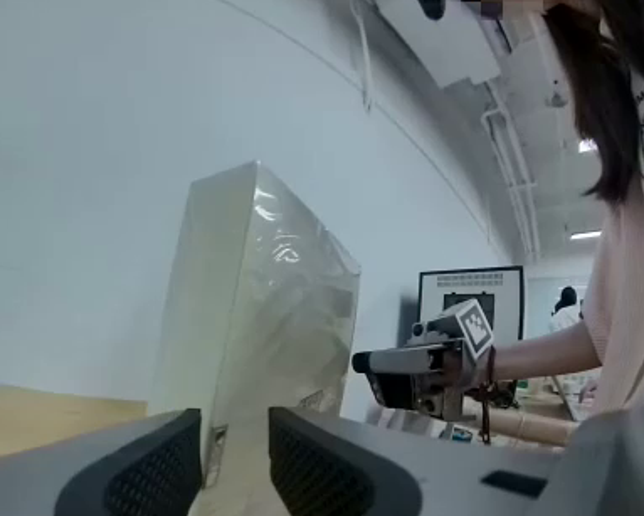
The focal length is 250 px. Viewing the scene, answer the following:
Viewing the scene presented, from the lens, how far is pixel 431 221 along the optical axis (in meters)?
1.353

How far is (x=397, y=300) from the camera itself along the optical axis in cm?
106.4

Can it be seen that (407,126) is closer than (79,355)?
No

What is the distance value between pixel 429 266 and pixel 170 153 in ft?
3.933

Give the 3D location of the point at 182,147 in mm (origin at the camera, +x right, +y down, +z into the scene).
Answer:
(-352, -309, 584)

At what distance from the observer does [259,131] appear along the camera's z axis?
72.4 centimetres

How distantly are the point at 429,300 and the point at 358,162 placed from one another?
59.8 cm

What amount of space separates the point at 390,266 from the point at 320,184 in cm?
44.0

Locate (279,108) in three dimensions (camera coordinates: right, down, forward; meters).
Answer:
(-0.116, -0.503, 0.793)

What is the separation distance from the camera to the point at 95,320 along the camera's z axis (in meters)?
0.398

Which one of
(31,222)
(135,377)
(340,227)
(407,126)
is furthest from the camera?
(407,126)

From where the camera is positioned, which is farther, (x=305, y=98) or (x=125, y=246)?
(x=305, y=98)

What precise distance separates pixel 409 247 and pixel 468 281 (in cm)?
28.8

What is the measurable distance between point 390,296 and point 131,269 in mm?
910

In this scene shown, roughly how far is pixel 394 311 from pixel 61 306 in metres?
1.094

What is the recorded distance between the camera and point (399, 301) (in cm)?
107.2

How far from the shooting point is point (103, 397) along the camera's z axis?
0.381 m

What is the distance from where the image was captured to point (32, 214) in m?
0.313

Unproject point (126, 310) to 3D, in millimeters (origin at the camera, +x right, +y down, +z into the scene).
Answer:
(-437, 115, 454)

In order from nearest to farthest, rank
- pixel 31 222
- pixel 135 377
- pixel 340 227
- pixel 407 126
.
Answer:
pixel 31 222 < pixel 135 377 < pixel 340 227 < pixel 407 126

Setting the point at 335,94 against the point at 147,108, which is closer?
the point at 147,108

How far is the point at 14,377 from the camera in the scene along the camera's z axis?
0.780 ft

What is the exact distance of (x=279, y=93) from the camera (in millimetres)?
806
